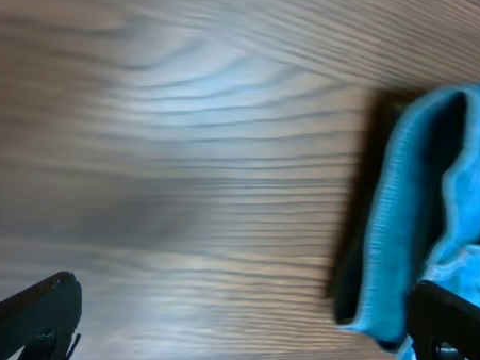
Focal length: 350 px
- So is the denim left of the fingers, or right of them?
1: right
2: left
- 1
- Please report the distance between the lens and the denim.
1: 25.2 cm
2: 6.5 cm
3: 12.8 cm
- 1
